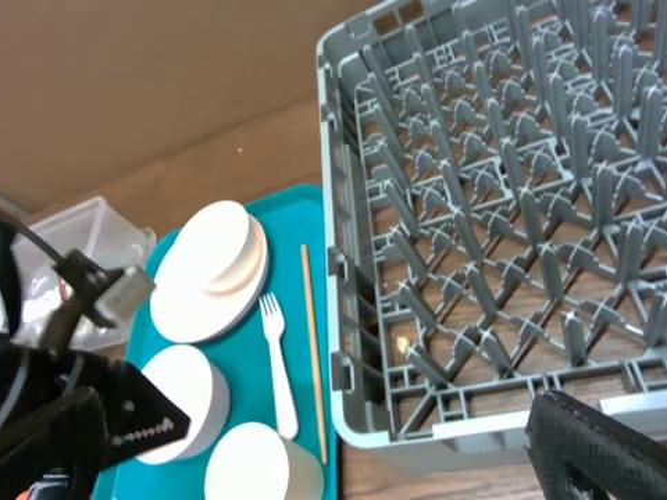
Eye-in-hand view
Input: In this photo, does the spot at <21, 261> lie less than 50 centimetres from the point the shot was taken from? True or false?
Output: False.
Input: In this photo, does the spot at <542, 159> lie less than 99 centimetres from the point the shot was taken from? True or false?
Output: True.
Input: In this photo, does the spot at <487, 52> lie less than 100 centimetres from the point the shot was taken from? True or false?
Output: True.
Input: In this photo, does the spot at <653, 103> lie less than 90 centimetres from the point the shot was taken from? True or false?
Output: True.
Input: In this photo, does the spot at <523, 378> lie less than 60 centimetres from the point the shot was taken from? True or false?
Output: True.
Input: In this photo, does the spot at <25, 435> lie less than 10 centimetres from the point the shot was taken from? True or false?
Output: True.
